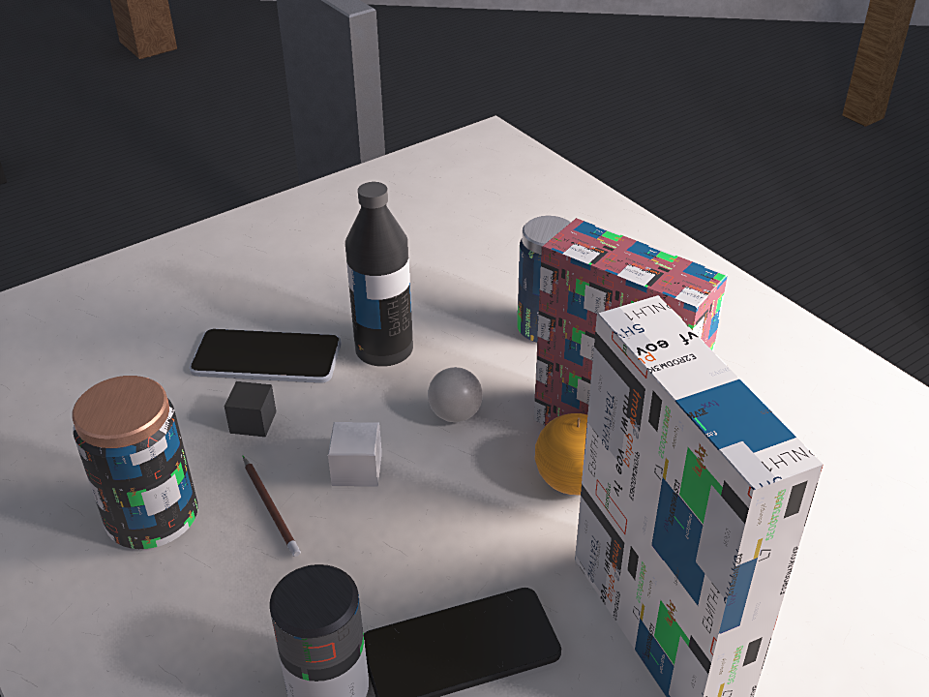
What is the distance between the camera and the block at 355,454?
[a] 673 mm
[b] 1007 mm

b

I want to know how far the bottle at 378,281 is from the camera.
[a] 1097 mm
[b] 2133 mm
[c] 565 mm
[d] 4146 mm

a

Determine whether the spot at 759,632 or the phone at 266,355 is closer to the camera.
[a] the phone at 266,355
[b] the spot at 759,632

b

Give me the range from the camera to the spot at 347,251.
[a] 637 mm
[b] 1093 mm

b

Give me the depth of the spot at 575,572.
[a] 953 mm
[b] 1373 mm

a

